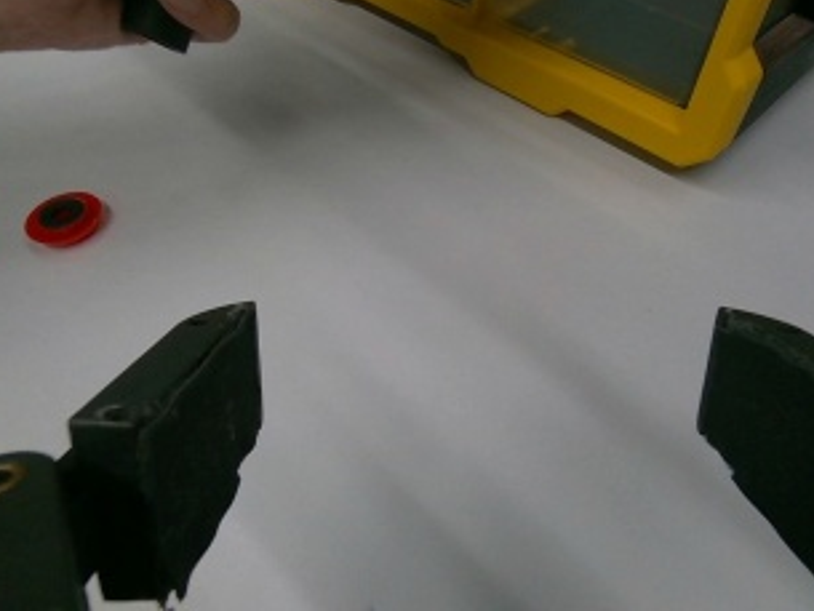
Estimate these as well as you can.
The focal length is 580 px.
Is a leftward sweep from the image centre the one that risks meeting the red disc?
yes

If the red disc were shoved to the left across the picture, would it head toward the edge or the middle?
the edge

